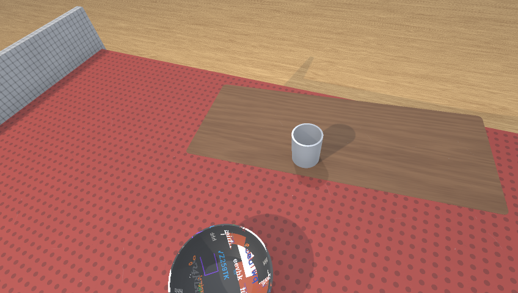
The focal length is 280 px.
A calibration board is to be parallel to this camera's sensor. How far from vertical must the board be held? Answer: 50 deg
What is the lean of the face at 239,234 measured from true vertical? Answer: 21 deg
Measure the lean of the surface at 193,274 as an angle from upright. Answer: 43 deg
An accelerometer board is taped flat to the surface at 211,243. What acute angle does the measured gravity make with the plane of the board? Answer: 34 deg
